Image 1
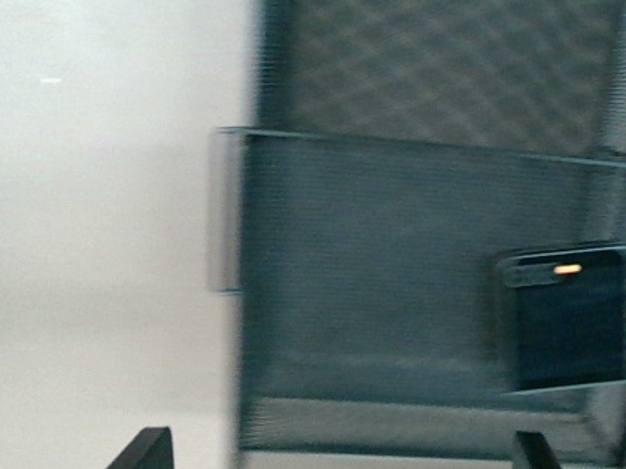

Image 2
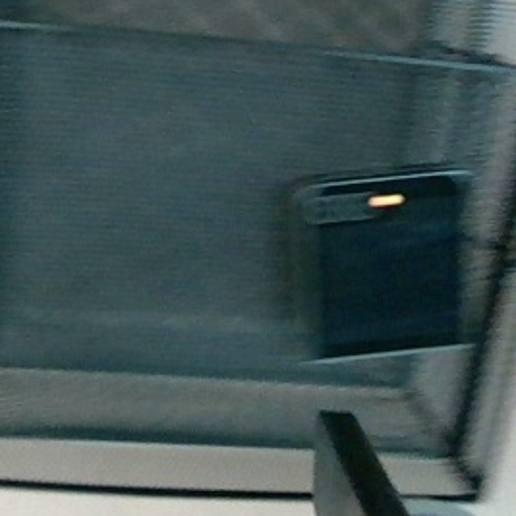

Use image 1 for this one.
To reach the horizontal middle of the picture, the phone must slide left.
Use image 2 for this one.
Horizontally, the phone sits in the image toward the right.
